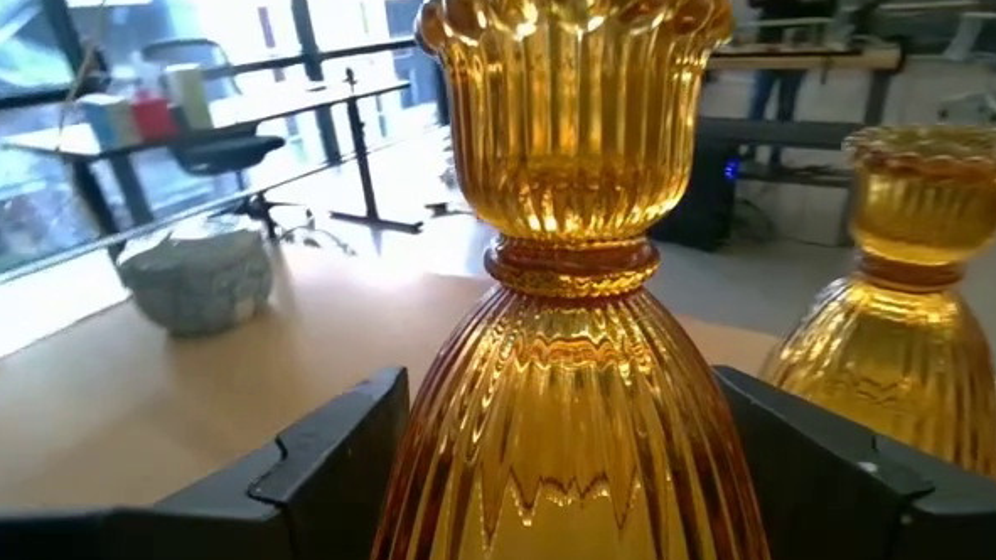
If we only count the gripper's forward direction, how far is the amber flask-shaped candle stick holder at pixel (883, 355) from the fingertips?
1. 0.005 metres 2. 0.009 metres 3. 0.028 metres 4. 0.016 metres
3
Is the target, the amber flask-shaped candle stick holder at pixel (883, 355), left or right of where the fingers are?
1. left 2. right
2
